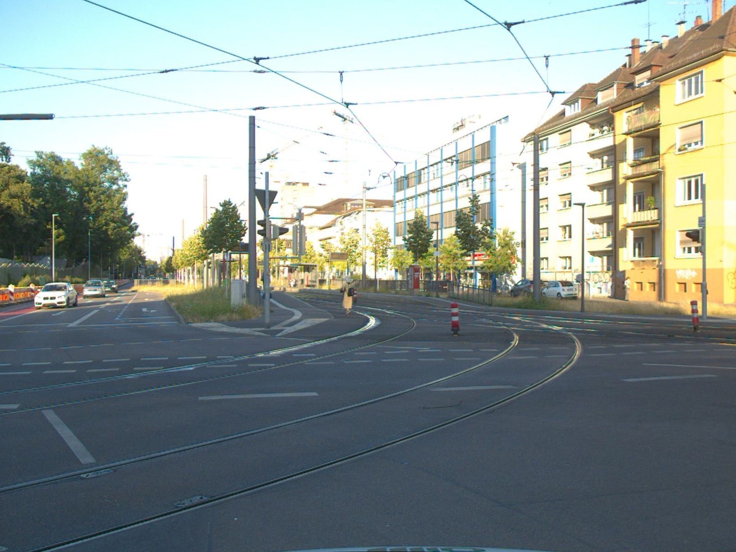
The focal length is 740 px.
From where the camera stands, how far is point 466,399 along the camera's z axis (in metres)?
9.38

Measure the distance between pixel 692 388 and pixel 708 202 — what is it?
4147 centimetres

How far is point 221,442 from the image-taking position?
23.2 feet

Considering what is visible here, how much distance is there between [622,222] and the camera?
55057 millimetres

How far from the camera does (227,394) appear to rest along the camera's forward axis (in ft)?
32.5

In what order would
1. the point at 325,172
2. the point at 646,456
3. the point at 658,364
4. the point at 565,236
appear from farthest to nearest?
the point at 565,236 > the point at 325,172 > the point at 658,364 > the point at 646,456

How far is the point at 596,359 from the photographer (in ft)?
43.4

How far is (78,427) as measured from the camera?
7.81 m

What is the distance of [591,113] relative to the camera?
208 feet

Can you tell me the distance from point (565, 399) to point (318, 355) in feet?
20.7

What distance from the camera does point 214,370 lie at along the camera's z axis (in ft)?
40.6

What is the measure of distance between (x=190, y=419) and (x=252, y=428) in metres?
0.76

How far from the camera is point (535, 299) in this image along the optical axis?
1459 inches

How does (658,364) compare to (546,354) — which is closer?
(658,364)

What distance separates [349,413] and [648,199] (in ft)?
161

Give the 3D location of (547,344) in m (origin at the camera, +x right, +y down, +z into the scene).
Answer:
(3.96, 1.43, 16.30)

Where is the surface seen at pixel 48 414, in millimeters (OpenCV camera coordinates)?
(-3633, 1500, 8544)

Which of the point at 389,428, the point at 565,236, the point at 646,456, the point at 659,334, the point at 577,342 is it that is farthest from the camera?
the point at 565,236

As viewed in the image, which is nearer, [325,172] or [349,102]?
[349,102]

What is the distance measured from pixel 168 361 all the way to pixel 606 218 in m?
55.7

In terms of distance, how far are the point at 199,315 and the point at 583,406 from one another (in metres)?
20.1

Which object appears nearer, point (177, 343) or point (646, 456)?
point (646, 456)

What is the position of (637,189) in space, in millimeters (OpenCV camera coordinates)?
(21223, -6465, 57872)
